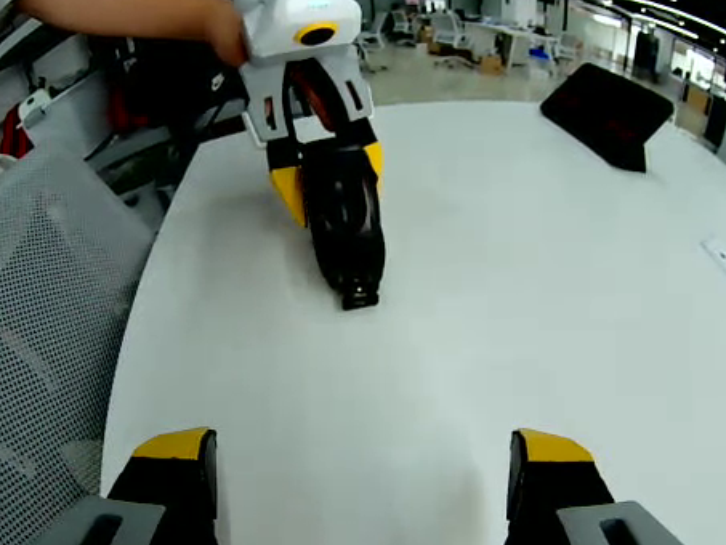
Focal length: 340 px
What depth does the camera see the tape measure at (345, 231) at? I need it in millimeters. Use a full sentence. Looking through the camera, the tape measure at (345, 231) is about 209 millimeters away.
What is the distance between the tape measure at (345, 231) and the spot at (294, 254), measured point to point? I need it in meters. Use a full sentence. The vector from the tape measure at (345, 231) to the spot at (294, 254) has a length of 0.071 meters.
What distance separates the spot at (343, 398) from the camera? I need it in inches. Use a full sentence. Looking through the camera, the spot at (343, 398) is about 6.7 inches away.
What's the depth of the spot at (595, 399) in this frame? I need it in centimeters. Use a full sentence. Looking through the camera, the spot at (595, 399) is about 15.1 centimeters away.
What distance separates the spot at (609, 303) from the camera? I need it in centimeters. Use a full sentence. The spot at (609, 303) sits 19.4 centimeters from the camera.
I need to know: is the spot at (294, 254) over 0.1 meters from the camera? Yep
